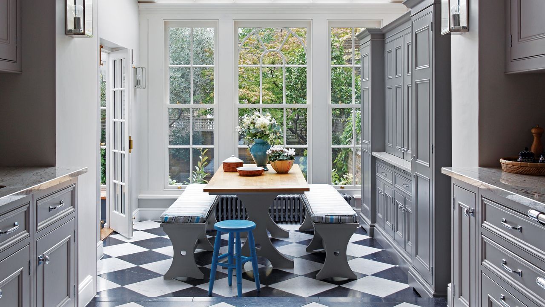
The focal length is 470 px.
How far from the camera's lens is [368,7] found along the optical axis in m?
6.26

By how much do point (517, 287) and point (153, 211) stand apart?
5.05 meters

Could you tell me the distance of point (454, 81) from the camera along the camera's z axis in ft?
10.7

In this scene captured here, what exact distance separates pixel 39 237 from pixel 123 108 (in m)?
3.11

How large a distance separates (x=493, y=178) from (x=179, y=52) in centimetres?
487

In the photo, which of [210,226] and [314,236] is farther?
[210,226]

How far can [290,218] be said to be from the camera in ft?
20.2

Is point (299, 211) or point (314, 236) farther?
point (299, 211)

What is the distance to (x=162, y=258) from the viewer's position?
4.74 meters

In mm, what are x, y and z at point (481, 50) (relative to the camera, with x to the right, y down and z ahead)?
(1283, -634, 2900)

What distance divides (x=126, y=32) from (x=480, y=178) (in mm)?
4526

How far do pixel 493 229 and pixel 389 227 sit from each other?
255 centimetres

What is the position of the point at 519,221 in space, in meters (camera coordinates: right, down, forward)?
(1.10, 0.30, 2.10)

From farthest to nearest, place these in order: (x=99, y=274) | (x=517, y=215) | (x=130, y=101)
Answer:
(x=130, y=101)
(x=99, y=274)
(x=517, y=215)

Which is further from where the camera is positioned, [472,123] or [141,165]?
[141,165]

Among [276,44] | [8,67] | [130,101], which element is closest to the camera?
[8,67]

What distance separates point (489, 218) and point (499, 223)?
0.12m

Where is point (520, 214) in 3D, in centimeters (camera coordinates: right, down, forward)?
(110, 27, 210)

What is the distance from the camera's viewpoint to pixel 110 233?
561 cm

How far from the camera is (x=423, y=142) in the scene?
3.68 metres

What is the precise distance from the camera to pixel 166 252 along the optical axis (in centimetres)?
495

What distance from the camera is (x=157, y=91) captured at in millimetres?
6316

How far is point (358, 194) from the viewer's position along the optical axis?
643 cm
